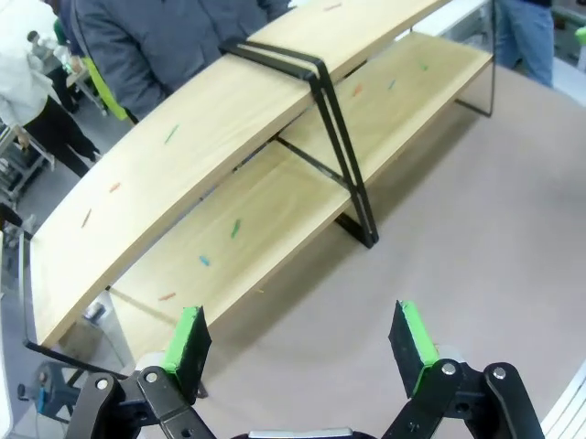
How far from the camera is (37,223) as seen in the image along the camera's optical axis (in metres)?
3.218

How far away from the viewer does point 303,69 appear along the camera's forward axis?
29.5cm

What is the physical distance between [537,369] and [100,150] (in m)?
3.856

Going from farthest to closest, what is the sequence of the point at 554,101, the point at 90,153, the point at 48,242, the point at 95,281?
1. the point at 90,153
2. the point at 554,101
3. the point at 48,242
4. the point at 95,281

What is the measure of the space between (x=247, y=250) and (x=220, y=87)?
0.730 feet

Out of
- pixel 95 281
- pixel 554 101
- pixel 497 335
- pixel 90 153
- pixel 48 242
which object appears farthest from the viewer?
pixel 90 153

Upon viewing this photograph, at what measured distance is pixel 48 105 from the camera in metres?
2.111

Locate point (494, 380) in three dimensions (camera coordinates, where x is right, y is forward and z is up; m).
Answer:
(0.062, 0.081, -0.049)

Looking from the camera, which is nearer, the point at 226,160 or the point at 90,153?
the point at 226,160

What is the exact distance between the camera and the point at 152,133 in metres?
0.371

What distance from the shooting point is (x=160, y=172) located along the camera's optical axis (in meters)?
0.324

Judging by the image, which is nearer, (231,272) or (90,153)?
(231,272)

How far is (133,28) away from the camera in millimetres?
578

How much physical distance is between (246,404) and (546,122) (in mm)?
837

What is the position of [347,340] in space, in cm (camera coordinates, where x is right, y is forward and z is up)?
(8.7, 50.5, -18.6)

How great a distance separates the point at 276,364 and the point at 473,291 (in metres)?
0.346

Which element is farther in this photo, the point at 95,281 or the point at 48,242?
the point at 48,242

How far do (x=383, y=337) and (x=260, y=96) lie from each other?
39.1 centimetres

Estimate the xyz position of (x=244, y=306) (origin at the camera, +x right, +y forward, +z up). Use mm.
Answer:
(-91, 597, -153)

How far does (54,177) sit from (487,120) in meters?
4.734

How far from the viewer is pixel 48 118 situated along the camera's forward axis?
7.002 feet

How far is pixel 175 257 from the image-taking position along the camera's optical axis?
1.655ft

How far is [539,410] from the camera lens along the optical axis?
336 mm
